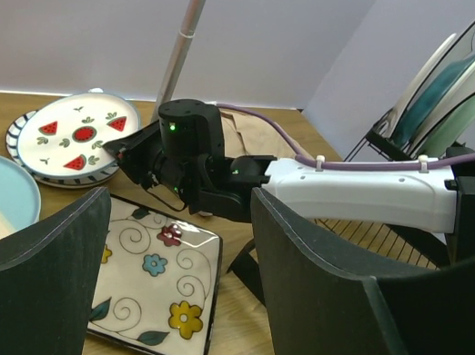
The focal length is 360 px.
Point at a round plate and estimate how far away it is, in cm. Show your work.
Location: (61, 142)
Edge pixels: (18, 153), (139, 118)
Apparent size = √((139 − 18)² + (153 − 118)²) = 126 px
True size ≈ 20.7 cm
Depth = focal length × true size / apparent size = 360 × 20.7 / 126 = 59.1 cm
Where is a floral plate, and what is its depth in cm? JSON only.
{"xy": [154, 301], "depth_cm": 47.0}
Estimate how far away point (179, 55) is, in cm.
55.7
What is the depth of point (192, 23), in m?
0.524
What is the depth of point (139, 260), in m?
0.510
